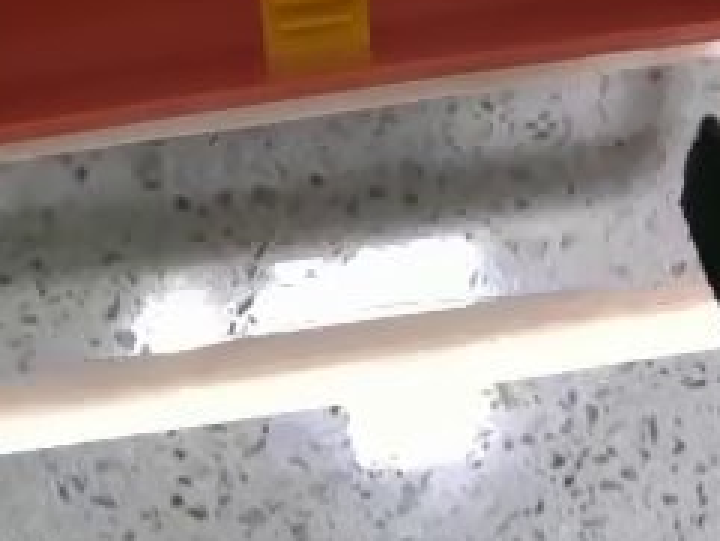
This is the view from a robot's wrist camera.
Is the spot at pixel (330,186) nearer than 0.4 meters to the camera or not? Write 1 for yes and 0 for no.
1
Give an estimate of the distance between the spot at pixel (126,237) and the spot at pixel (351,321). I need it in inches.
1.9 inches
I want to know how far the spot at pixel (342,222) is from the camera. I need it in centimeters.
19.1 centimeters
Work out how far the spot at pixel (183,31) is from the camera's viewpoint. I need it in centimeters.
16.8 centimeters
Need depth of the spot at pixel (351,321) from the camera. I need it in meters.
0.197 meters
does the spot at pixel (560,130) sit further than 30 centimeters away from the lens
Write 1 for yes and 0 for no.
0
